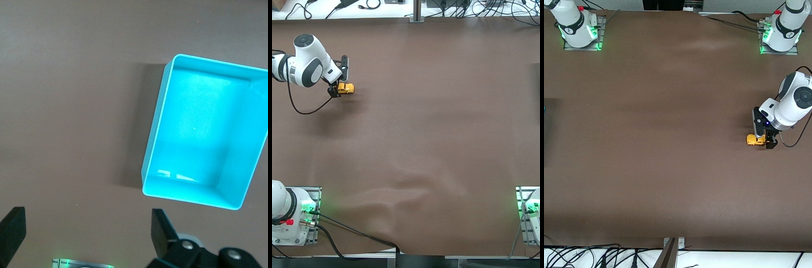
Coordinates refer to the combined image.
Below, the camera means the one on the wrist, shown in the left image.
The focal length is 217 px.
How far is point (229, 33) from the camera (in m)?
0.516
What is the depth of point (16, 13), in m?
0.519
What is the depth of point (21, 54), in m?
0.540
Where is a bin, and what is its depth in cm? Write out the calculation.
Position in the image: (155, 139)
Edge pixels: (196, 203), (227, 62)
Apparent size = √((227 - 196)² + (203 - 62)²) = 144 px
Physical size ≈ 31.7 cm
Distance = focal length · physical size / apparent size = 217 · 31.7 / 144 = 47.8 cm
